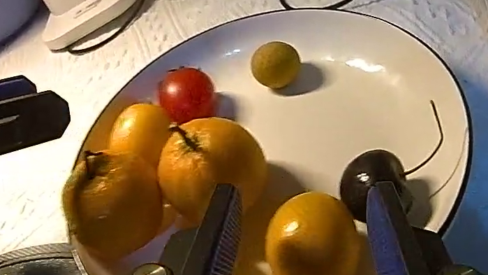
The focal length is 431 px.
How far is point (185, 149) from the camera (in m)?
0.154
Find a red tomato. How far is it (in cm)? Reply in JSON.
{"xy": [188, 94], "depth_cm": 20.4}
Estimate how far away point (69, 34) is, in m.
0.316
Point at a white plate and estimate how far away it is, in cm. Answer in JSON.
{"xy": [380, 58], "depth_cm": 20.6}
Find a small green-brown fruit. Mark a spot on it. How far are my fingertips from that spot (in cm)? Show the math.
Where the fingertips would meet: at (308, 200), depth ≈ 12.9 cm
Small green-brown fruit: at (275, 65), depth ≈ 21.6 cm
Ahead = object depth - fingertip depth = 21.6 - 12.9 = 8.7 cm
Right of the fingertips ≈ -1.6 cm
Down from the fingertips ≈ -4.5 cm
Distance = √(ahead² + right² + down²) = √(8.7² + (-1.6)² + (-4.5)²) = 9.9 cm
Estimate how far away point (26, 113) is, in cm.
13.5
